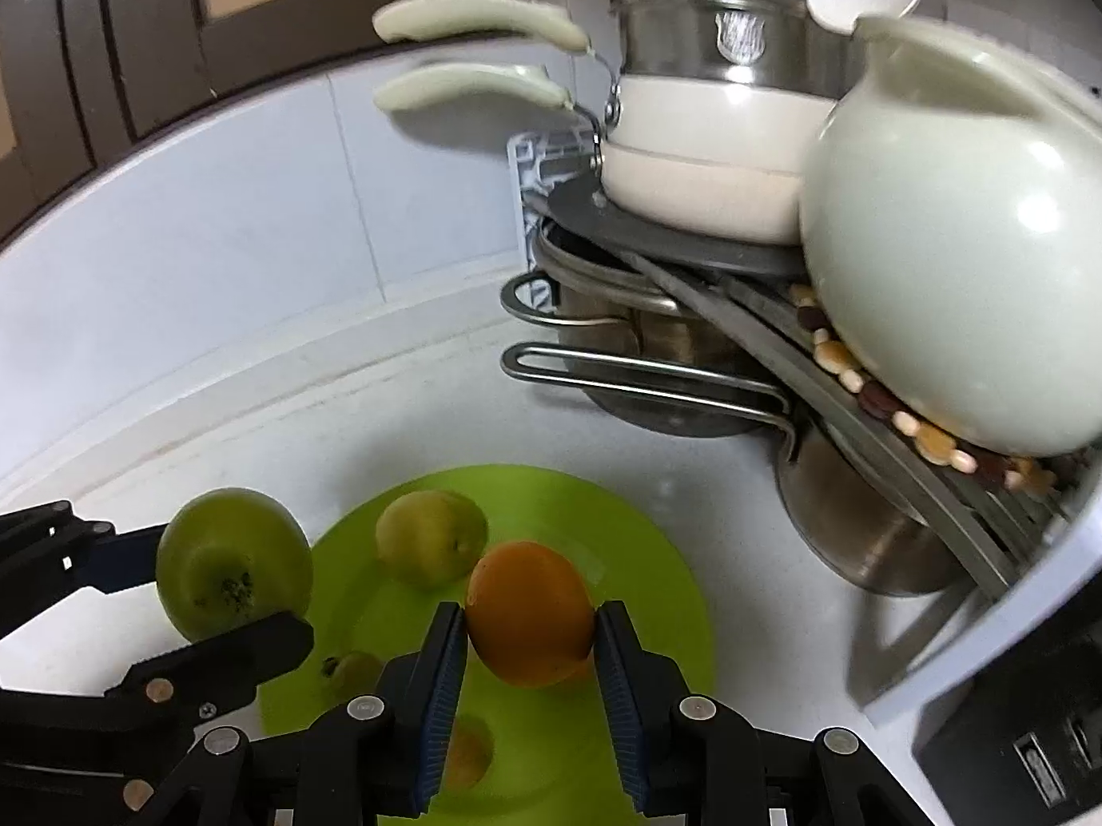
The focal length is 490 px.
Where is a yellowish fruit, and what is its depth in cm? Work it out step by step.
Position in the image: (431, 538)
Endpoints: (401, 580), (459, 493)
Apparent size = sqrt((459 - 401)**2 + (580 - 493)**2) = 105 px
Actual size ~ 5.2 cm
Distance from the camera = focal length * actual size / apparent size = 490 * 5.2 / 105 = 24.3 cm
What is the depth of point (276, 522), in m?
0.121
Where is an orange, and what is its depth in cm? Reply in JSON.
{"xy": [529, 613], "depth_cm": 10.9}
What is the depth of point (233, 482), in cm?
32.8
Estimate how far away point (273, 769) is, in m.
0.062
